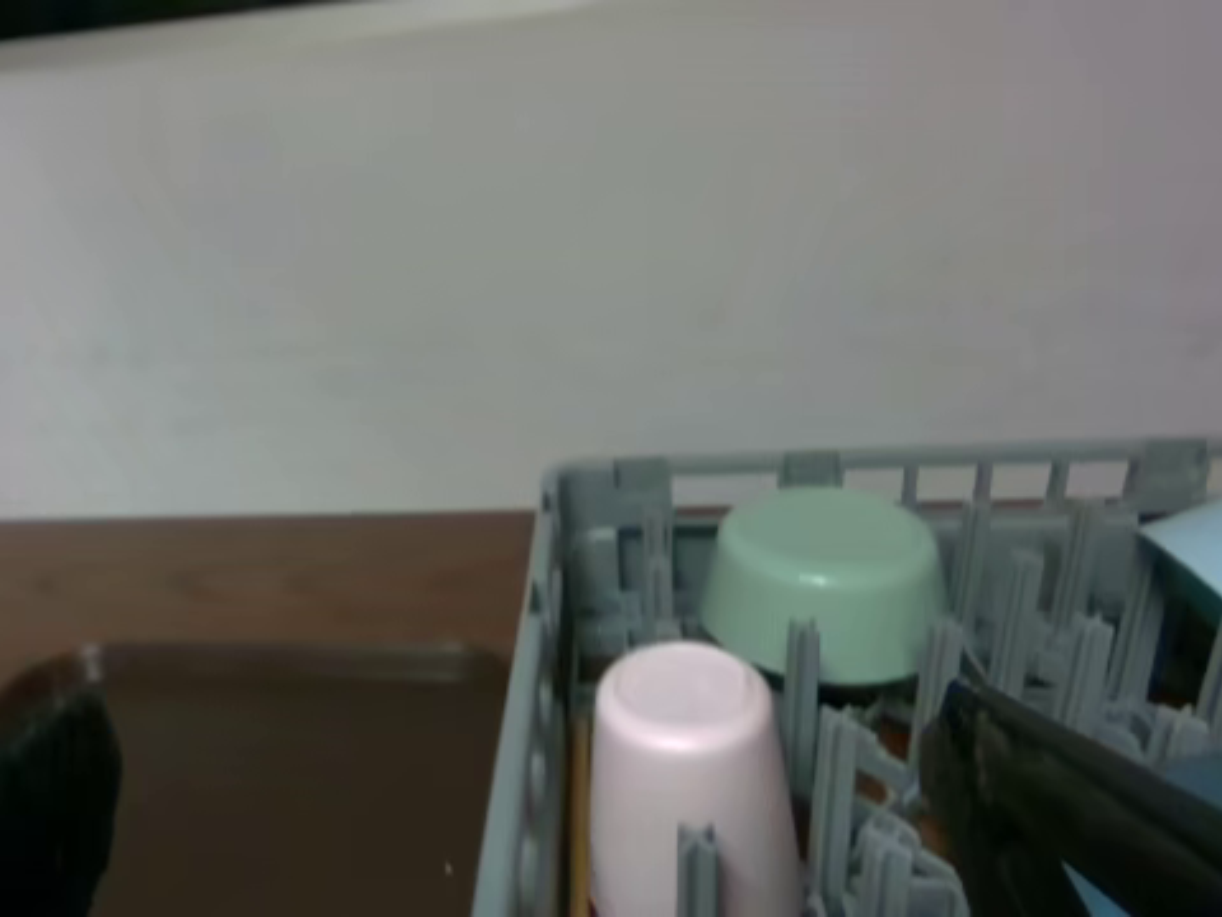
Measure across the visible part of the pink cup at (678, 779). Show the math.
True size ~ 6.3 cm
Edge pixels: (589, 779), (785, 779)
Size in the image = 785 - 589 = 196 px
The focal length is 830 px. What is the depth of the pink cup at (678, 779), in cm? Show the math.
Depth = focal length * true size / size in the image = 830 * 6.3 / 196 = 26.7 cm
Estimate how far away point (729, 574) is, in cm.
38.5
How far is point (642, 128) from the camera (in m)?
0.554
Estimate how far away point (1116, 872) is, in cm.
6.7
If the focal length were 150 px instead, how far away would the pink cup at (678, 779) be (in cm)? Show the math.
Depth = focal length * true size / size in the image = 150 * 6.3 / 196 = 4.8 cm
